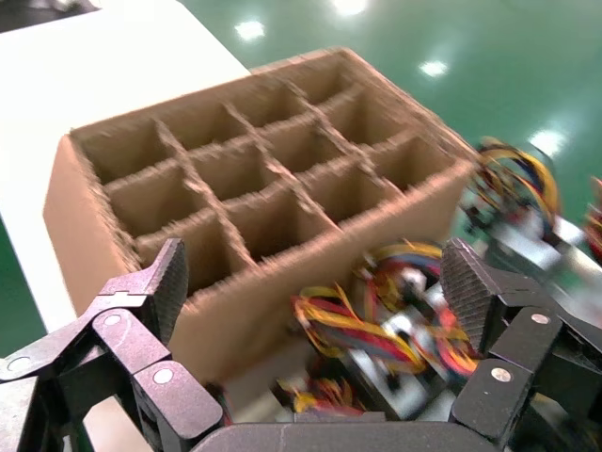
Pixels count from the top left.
For the point at (503, 217) versus the point at (88, 334), the deeper object is the point at (503, 217).
From the viewpoint of this photo, the point at (24, 359) is 9 cm away.
From the look of it, the point at (184, 339) is 28 cm from the camera.
Between the point at (504, 248) and the point at (500, 319), the one closer to the camera is the point at (500, 319).
